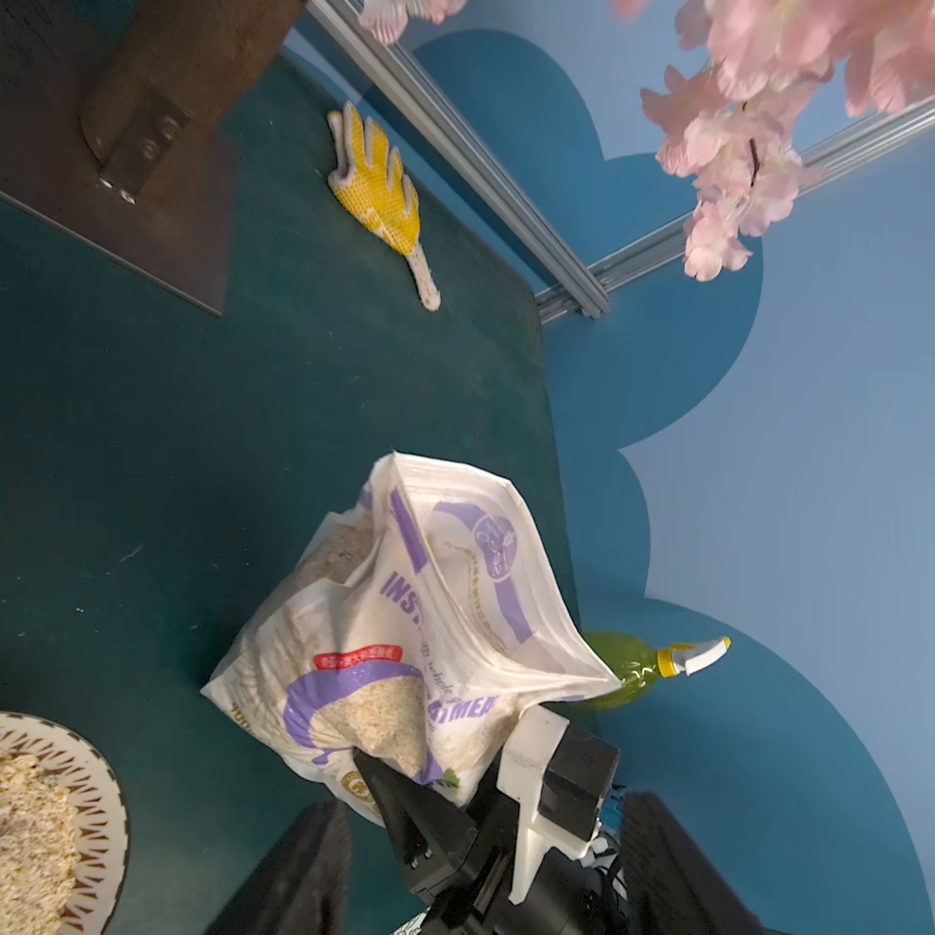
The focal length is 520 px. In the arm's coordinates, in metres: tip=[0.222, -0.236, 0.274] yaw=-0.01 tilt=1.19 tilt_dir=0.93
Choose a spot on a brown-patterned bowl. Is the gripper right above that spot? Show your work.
Brown-patterned bowl: at (20, 732)
Spot straight below the gripper: (41, 762)
Error right in the image ≈ -0.011 m
Error up in the image ≈ 0.011 m
Image right, in the arm's axes = (cos(yaw), sin(yaw)) = (cos(-0.01), sin(-0.01)) = (1.000, -0.010)
Image up, in the arm's axes = (-sin(yaw), cos(yaw)) = (0.010, 1.000)
Move = error right × image right + error up × image up = -0.011 × (1.000, -0.010) + 0.011 × (0.010, 1.000) = (-0.011, 0.011) m
Goal = tip + move = (0.222, -0.236) + (-0.011, 0.011) = (0.211, -0.225) m
Distance to move = √((-0.011)² + 0.011²) = 0.016 m
Lined up (within 0.02 m)? 0.016 < 0.02, so yes
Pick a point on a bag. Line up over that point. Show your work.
Bag: at (414, 634)
Spot straight below the gripper: (41, 762)
Error right in the image ≈ 0.080 m
Error up in the image ≈ 0.046 m
Image right, in the arm's axes = (cos(yaw), sin(yaw)) = (cos(-0.01), sin(-0.01)) = (1.000, -0.010)
Image up, in the arm's axes = (-sin(yaw), cos(yaw)) = (0.010, 1.000)
Move = error right × image right + error up × image up = 0.080 × (1.000, -0.010) + 0.046 × (0.010, 1.000) = (0.080, 0.045) m
Goal = tip + move = (0.222, -0.236) + (0.080, 0.045) = (0.302, -0.191) m
Distance to move = √(0.080² + 0.045²) = 0.092 m
Already lined up (within 0.02 m)? 0.092 ≥ 0.02, so no
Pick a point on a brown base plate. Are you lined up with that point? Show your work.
Brown base plate: at (20, 150)
Spot straight below the gripper: (41, 762)
Error right in the image ≈ -0.070 m
Error up in the image ≈ 0.279 m
Image right, in the arm's axes = (cos(yaw), sin(yaw)) = (cos(-0.01), sin(-0.01)) = (1.000, -0.010)
Image up, in the arm's axes = (-sin(yaw), cos(yaw)) = (0.010, 1.000)
Move = error right × image right + error up × image up = -0.070 × (1.000, -0.010) + 0.279 × (0.010, 1.000) = (-0.067, 0.280) m
Goal = tip + move = (0.222, -0.236) + (-0.067, 0.280) = (0.155, 0.044) m
Distance to move = √((-0.067)² + 0.280²) = 0.288 m
Lined up (within 0.02 m)? 0.288 ≥ 0.02, so no
